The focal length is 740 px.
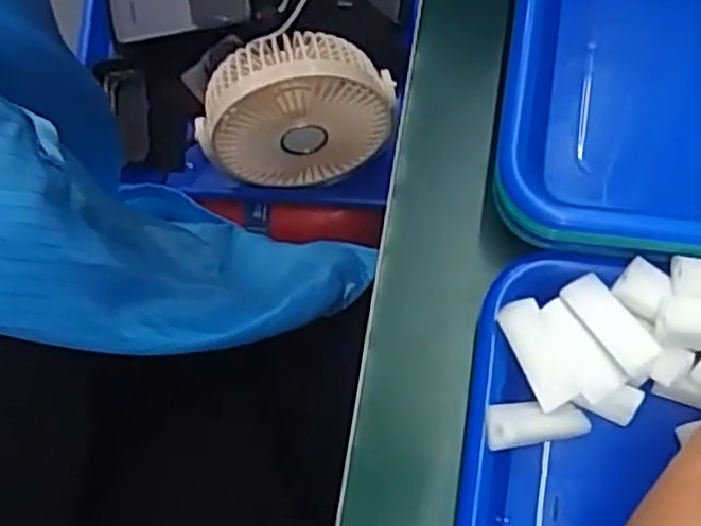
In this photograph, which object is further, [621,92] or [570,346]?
[621,92]

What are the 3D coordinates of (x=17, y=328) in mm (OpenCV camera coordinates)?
(-102, 21, 240)

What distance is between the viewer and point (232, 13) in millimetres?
733

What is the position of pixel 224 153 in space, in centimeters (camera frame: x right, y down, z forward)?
(-10.3, -8.9, 64.1)

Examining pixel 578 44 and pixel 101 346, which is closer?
pixel 101 346

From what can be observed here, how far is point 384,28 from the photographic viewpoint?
74.9cm

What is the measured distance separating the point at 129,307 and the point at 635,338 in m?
0.198

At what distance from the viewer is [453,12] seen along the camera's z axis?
0.449 metres

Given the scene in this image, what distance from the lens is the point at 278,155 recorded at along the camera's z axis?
2.121ft

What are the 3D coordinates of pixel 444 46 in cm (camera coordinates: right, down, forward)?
(5.7, -12.8, 44.8)

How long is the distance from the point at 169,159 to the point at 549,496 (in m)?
0.537

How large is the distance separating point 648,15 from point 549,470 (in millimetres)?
280

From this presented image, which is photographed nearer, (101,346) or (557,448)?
(101,346)

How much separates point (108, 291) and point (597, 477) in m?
0.214

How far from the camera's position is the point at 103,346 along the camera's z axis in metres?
0.272

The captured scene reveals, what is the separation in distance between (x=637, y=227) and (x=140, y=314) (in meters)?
0.198

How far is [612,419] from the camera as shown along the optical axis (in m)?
0.313

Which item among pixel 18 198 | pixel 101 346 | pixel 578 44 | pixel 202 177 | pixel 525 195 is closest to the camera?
pixel 18 198

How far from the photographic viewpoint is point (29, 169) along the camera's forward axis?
0.809ft

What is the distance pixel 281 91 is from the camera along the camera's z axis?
59.5 cm

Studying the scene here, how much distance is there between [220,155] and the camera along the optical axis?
2.108ft

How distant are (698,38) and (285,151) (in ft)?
1.100

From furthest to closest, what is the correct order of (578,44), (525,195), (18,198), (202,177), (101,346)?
(202,177) → (578,44) → (525,195) → (101,346) → (18,198)
